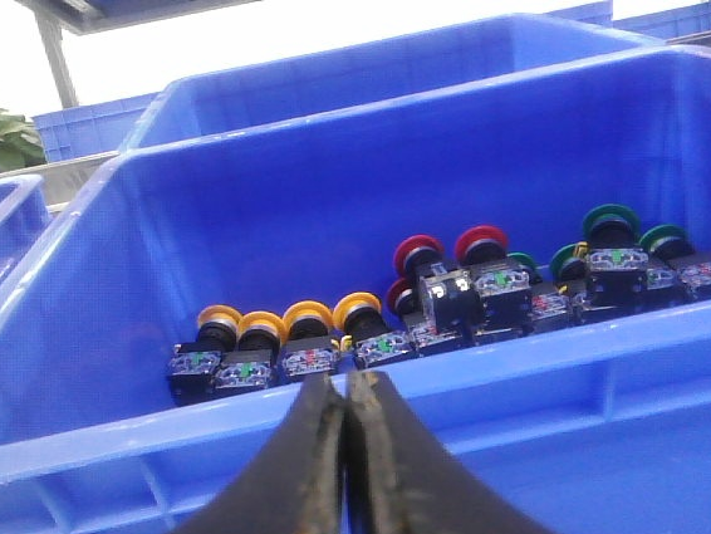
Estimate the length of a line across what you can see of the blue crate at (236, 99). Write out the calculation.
Real span ~ 43.4 cm
Edges: (142, 117), (600, 27)
Span in pixels = sqrt((600 - 142)**2 + (117 - 27)**2) = 467 px
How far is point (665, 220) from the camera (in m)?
0.49
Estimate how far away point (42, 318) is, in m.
0.28
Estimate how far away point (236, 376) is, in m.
0.41
